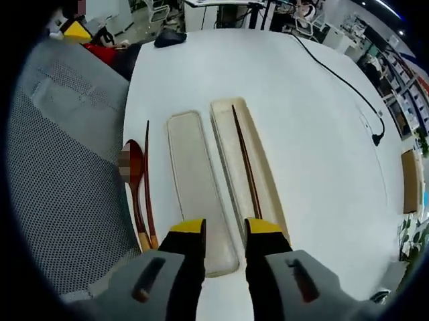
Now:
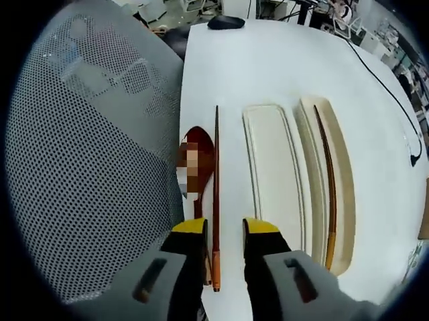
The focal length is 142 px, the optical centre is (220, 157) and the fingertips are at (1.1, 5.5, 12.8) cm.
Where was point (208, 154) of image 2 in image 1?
[139, 163]
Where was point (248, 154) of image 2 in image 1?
[169, 158]
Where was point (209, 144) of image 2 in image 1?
[139, 154]
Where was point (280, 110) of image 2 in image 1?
[197, 115]
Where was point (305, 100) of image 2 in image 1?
[219, 103]
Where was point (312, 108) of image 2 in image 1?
[229, 108]
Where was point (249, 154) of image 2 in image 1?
[169, 158]
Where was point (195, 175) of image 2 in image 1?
[130, 179]
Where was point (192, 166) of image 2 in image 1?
[128, 172]
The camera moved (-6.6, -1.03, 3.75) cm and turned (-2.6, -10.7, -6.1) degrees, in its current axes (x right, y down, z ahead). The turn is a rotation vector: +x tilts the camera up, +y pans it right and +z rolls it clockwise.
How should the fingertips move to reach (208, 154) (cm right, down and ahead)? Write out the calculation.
In image 1: (139, 163)
Lens distortion: too large to triangulate
Depth by eye ≈ 15.3 cm
Right of the camera = (x − centre x) × depth / focal length = (208 − 220) × 15.3 / 142 = -1.3 cm
Down from the camera = (y − centre y) × depth / focal length = (154 − 157) × 15.3 / 142 = -0.3 cm
From the fingertips = (right, down, depth) − fingertips = (-1.3, -0.3, 15.3) − (1.1, 5.5, 12.8) = (-2.4, -5.8, 2.5) cm
Would closing now pinch that exact spot? no
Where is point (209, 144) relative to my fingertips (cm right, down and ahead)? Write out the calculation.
In image 1: (139, 154)
Lens distortion: too large to triangulate
Depth by eye ≈ 15.6 cm
Right of the camera = (x − centre x) × depth / focal length = (209 − 220) × 15.6 / 142 = -1.2 cm
Down from the camera = (y − centre y) × depth / focal length = (144 − 157) × 15.6 / 142 = -1.4 cm
From the fingertips = (right, down, depth) − fingertips = (-1.2, -1.4, 15.6) − (1.1, 5.5, 12.8) = (-2.3, -6.9, 2.8) cm
Would closing now pinch that exact spot? no
